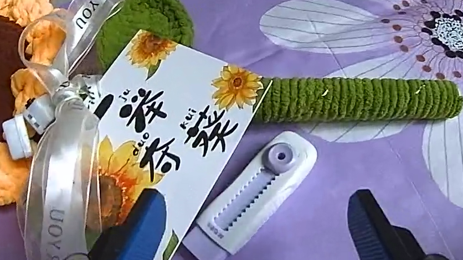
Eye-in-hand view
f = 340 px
Asked which side of the printed card @ x=171, y=135 the lilac correction tape is on, which answer would be the truth, left or right?
1. left
2. right
2. right
Splitting the image with a vertical line between the lilac correction tape and the printed card @ x=171, y=135, is the printed card @ x=171, y=135 in the left or right part?
1. right
2. left
2. left
